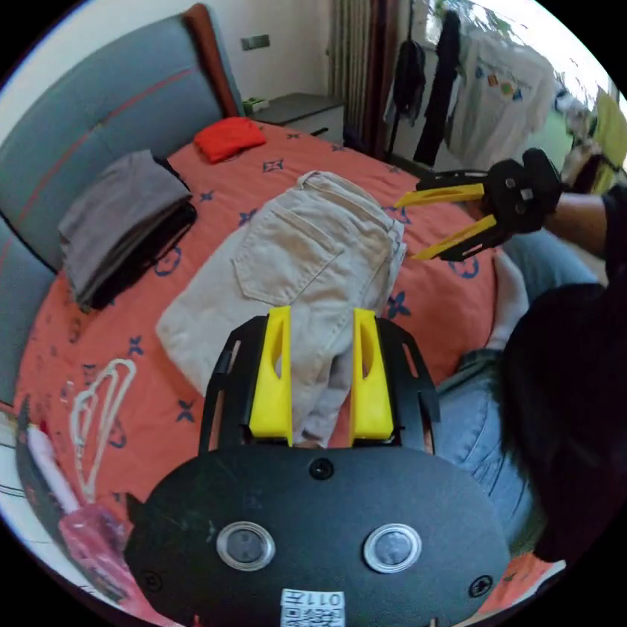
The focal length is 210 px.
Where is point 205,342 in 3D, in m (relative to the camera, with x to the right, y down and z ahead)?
(-0.137, 0.037, 0.243)

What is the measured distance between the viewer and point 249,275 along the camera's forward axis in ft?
0.848

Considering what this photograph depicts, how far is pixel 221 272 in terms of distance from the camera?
26.3 cm

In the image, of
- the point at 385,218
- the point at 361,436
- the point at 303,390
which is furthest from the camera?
the point at 385,218

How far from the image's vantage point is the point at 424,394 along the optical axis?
0.070 m

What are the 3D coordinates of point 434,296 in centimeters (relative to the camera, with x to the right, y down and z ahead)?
(18.4, -2.5, 28.5)

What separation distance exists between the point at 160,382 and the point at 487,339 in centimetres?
52.1

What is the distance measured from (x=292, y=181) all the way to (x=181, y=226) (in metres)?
0.251

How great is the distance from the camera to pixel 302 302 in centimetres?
24.4

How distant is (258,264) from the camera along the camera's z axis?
0.261m

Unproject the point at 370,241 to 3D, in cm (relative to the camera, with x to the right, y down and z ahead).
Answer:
(7.4, -9.4, 25.7)

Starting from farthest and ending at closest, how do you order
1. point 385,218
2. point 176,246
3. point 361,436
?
point 176,246 → point 385,218 → point 361,436

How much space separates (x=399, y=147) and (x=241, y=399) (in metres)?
1.329

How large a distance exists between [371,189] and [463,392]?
1.289 feet

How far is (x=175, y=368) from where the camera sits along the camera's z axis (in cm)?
27.2

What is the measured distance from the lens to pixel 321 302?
0.239m

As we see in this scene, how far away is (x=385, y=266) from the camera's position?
25.4 cm

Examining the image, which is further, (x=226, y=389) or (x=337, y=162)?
(x=337, y=162)

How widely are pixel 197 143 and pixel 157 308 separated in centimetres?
57.7

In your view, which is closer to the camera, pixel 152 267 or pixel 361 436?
pixel 361 436

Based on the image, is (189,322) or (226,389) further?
(189,322)

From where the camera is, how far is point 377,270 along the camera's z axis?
0.249 meters

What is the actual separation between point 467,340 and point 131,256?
615 millimetres
